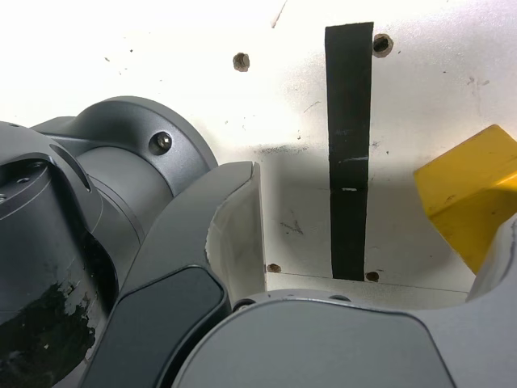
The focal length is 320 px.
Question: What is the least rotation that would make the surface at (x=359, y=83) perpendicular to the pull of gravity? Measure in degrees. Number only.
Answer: 0

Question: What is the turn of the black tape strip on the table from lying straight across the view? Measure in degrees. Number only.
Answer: 82

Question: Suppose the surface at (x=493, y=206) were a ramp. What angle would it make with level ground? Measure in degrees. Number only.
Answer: 4

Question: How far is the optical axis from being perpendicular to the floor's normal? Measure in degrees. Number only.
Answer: 55

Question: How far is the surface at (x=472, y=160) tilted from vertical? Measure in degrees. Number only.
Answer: 1

